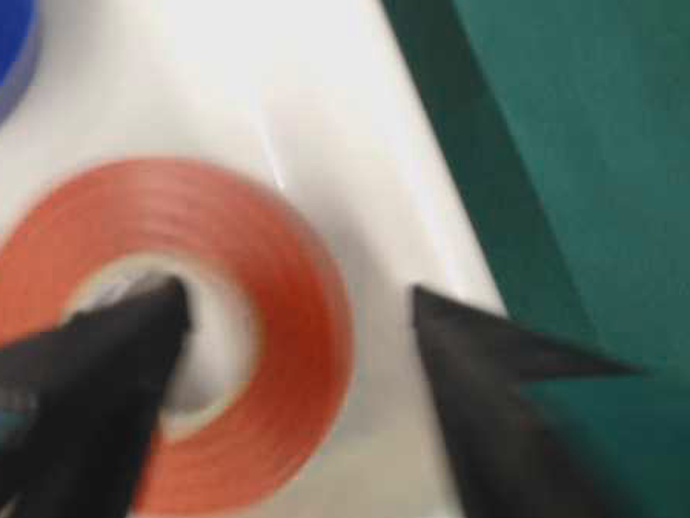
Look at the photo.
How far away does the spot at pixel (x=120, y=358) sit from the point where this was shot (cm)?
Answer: 11.1 centimetres.
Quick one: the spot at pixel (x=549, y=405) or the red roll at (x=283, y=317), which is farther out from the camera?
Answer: The red roll at (x=283, y=317).
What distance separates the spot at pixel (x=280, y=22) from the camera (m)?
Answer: 0.229 metres.
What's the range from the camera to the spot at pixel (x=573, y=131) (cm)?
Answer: 25.9 centimetres.
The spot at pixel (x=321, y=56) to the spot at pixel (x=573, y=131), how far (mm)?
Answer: 77 millimetres.
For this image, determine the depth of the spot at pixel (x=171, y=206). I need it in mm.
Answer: 208 millimetres.
